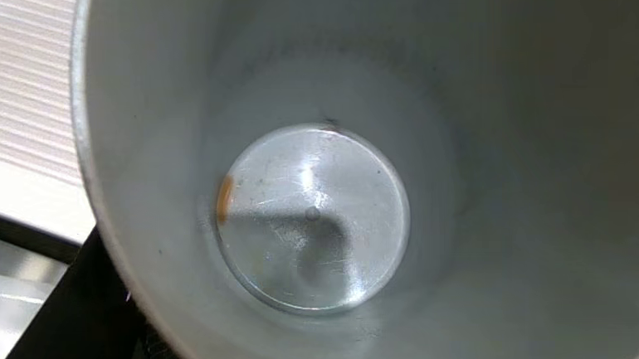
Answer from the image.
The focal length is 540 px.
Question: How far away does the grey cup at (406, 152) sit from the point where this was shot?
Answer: 149mm

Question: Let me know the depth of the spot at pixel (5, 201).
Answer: 198mm

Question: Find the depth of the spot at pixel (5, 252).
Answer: 213mm

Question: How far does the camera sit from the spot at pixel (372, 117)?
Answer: 148mm

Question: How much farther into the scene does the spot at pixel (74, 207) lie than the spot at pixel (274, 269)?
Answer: 50mm

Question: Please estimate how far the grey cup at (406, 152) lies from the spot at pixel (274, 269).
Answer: 48mm

